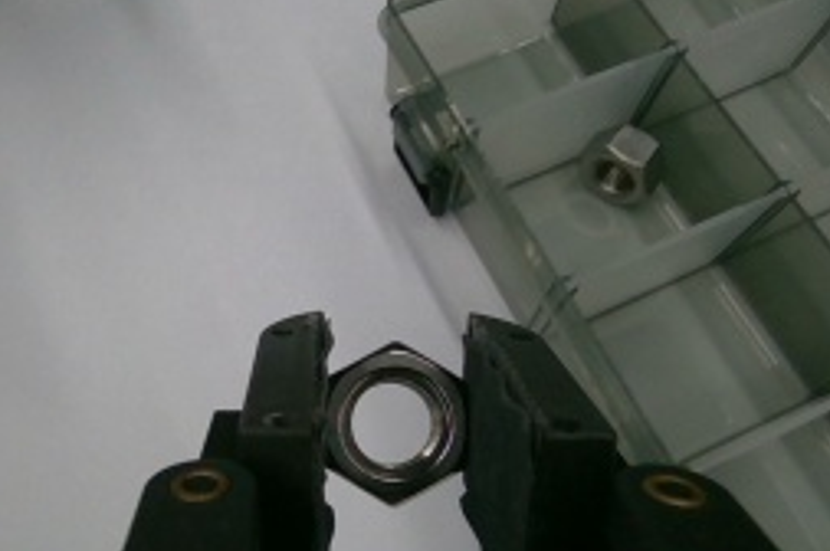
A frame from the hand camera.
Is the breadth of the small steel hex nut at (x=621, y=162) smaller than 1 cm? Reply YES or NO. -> NO
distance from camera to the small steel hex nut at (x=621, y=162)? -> 20.1 cm
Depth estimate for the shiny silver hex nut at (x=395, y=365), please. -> 9.0 cm
